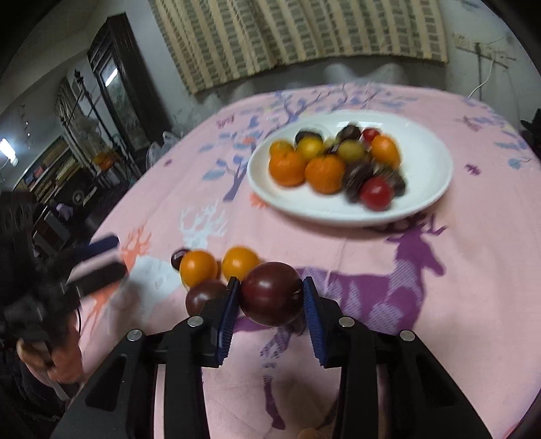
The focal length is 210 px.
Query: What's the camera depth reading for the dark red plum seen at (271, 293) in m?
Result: around 0.106 m
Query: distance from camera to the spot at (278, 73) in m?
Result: around 0.853 m
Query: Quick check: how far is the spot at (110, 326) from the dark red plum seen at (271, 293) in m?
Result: around 0.243 m
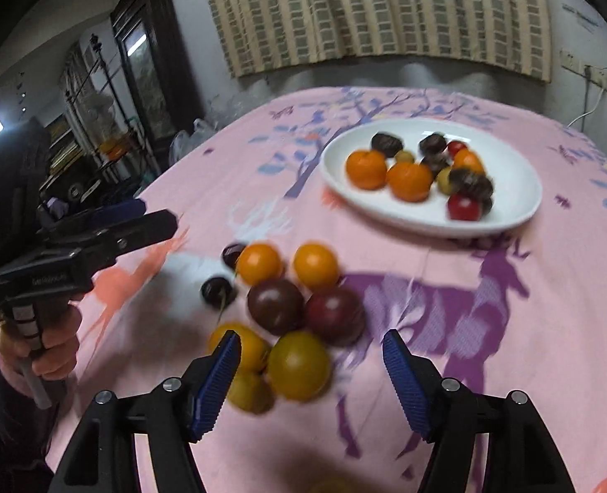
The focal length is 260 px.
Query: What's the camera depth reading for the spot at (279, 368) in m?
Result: around 0.129 m
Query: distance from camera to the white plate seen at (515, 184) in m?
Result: around 0.209 m
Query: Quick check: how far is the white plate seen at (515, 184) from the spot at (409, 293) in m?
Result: around 0.198 m
